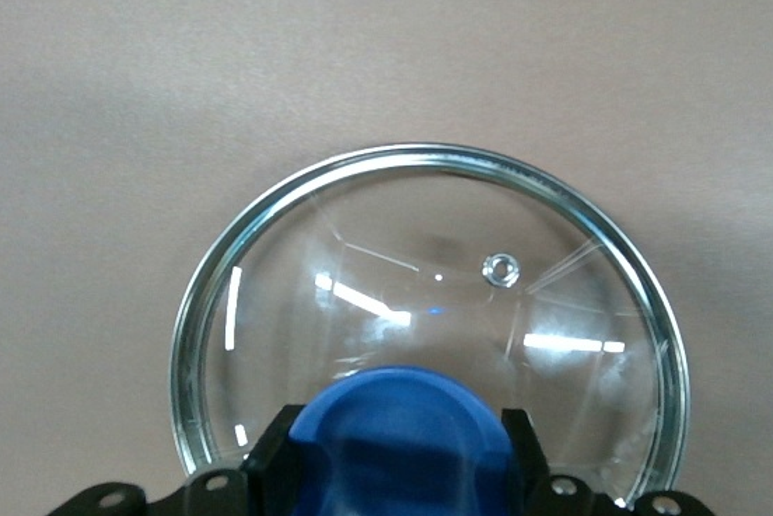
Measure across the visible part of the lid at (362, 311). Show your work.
Actual span ~ 16.1 cm
Edge pixels: (184, 299), (679, 334)
Span in pixels = sqrt((679 - 184)**2 + (334 - 299)**2) = 496 px
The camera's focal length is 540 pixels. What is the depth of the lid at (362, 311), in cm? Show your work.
Distance from the camera = focal length * actual span / span in pixels = 540 * 16.1 / 496 = 17.5 cm
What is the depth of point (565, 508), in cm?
10.7
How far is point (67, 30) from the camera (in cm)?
19.0
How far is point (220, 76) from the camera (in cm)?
18.9
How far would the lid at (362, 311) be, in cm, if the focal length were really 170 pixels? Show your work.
Distance from the camera = focal length * actual span / span in pixels = 170 * 16.1 / 496 = 5.5 cm
